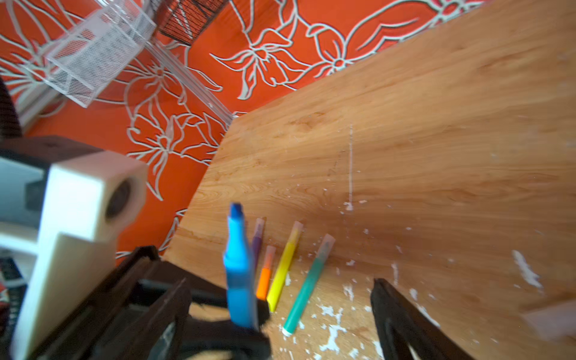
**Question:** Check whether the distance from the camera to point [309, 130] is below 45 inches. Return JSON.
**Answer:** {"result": true}

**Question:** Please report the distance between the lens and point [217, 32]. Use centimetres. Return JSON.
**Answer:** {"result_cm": 59.0}

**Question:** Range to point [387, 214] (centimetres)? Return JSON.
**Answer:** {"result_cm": 27.0}

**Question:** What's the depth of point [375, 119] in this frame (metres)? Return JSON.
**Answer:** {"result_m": 0.369}

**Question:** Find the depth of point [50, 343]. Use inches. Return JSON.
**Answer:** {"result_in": 3.8}

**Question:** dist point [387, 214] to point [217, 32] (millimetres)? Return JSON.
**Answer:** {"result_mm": 633}

